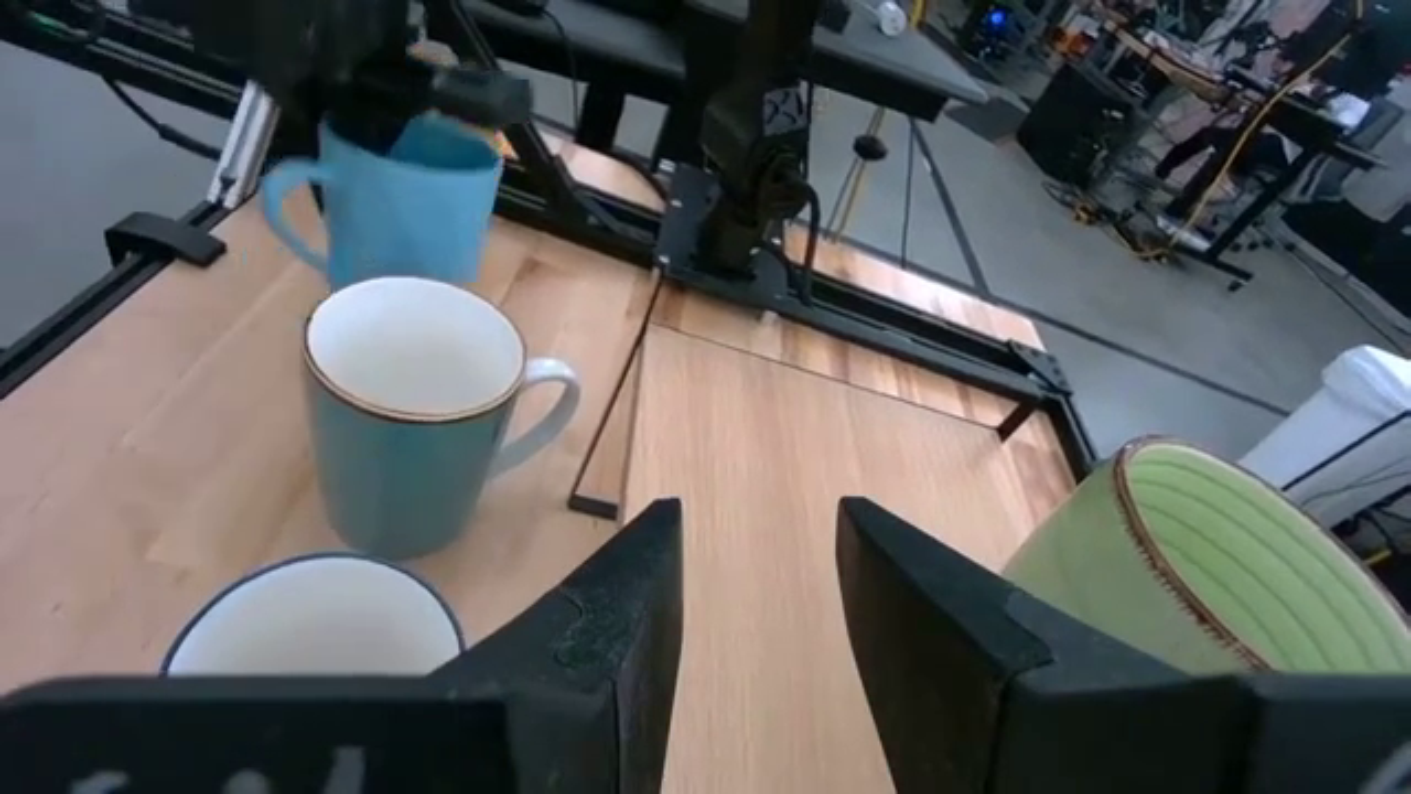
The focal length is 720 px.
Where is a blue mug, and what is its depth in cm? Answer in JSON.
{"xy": [408, 199], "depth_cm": 35.5}
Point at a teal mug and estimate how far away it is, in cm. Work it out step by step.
Location: (419, 365)
Edge pixels: (322, 488), (496, 310)
Apparent size = sqrt((496 - 322)^2 + (488 - 310)^2) = 249 px
Real size ≈ 11.6 cm
Depth = focal length * real size / apparent size = 720 * 11.6 / 249 = 33.5 cm
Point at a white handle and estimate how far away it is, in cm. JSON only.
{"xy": [545, 371], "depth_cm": 35.9}
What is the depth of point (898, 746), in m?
0.083
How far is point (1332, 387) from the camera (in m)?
2.164
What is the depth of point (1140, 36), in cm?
417.8
